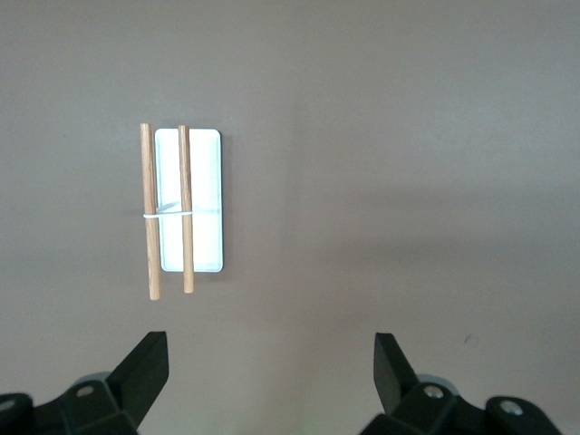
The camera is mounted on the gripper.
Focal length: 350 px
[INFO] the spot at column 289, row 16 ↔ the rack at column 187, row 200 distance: 333 mm
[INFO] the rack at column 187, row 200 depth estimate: 494 mm
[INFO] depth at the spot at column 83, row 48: 560 mm
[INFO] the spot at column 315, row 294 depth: 628 mm
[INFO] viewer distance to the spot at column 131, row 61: 563 mm
